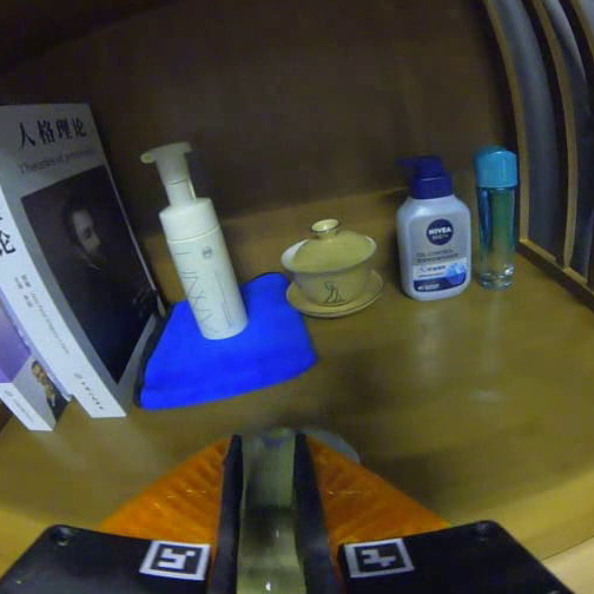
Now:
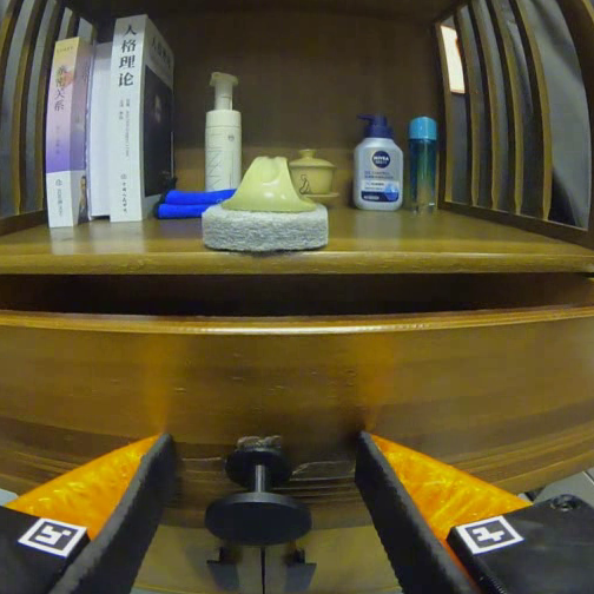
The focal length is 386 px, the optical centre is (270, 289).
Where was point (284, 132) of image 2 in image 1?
[284, 190]
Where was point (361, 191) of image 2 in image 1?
[413, 280]
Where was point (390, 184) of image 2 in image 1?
[454, 264]
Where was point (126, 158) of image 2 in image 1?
[68, 355]
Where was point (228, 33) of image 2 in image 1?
[155, 45]
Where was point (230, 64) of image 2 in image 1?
[177, 95]
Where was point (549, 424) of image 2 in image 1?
out of view
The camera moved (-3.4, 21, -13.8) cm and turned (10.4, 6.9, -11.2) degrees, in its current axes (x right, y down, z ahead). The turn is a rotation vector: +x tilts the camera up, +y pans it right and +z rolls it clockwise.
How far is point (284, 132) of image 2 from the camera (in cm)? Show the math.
Same point in image 1: (284, 190)
Lens distortion: too large to triangulate
Depth by eye ~ 51.6 cm
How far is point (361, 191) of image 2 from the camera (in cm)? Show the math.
Same point in image 1: (413, 280)
Lens distortion: too large to triangulate
Depth by eye ~ 46.1 cm
